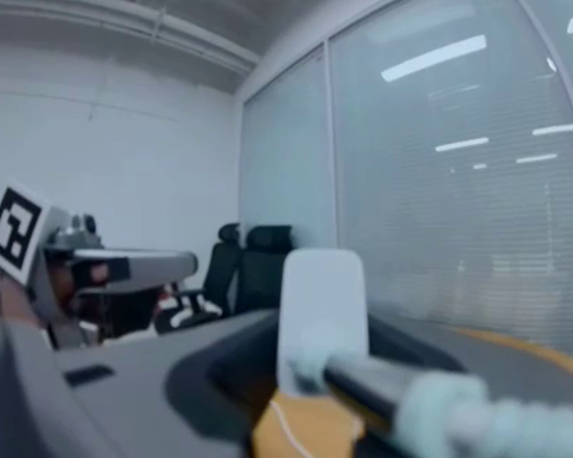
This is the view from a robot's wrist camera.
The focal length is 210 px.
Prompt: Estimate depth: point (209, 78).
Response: It's roughly 187.2 centimeters from the lens.

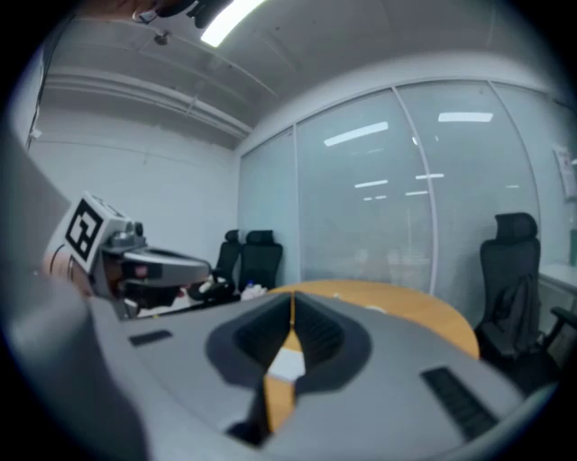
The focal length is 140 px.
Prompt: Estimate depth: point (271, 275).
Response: It's roughly 128.3 centimeters from the lens.

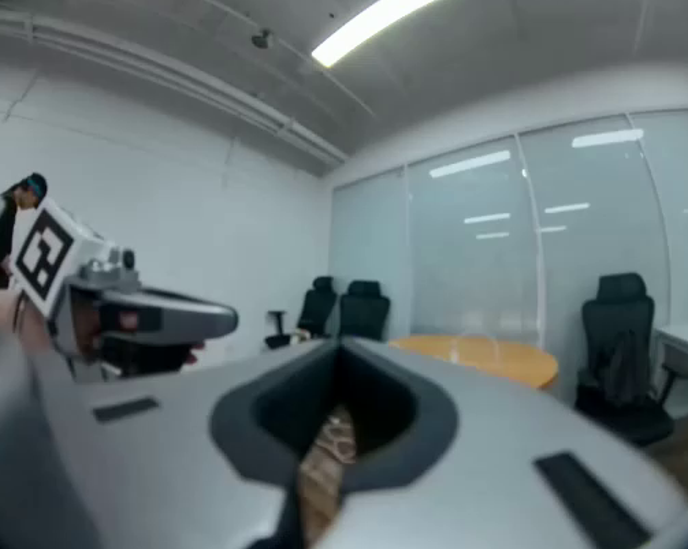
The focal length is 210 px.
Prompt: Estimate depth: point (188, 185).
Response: It's roughly 157.8 centimeters from the lens.

